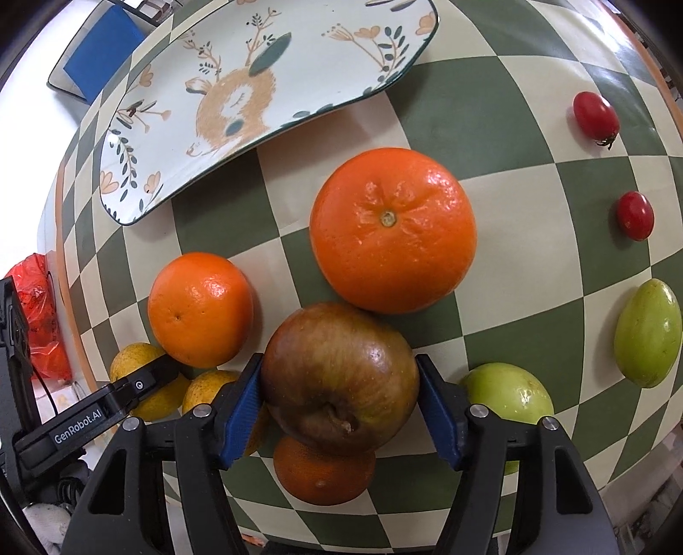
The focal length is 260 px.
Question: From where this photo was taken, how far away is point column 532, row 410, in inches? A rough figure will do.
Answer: 3in or so.

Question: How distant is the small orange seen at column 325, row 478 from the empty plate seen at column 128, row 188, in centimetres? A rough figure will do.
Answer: Estimated: 24cm.

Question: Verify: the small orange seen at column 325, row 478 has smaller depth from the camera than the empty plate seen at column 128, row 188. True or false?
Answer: True

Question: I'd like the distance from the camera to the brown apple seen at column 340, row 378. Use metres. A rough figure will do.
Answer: Approximately 0.08m.

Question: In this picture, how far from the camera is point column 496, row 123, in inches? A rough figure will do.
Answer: Point column 496, row 123 sits about 4in away.

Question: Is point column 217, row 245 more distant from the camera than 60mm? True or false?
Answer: True

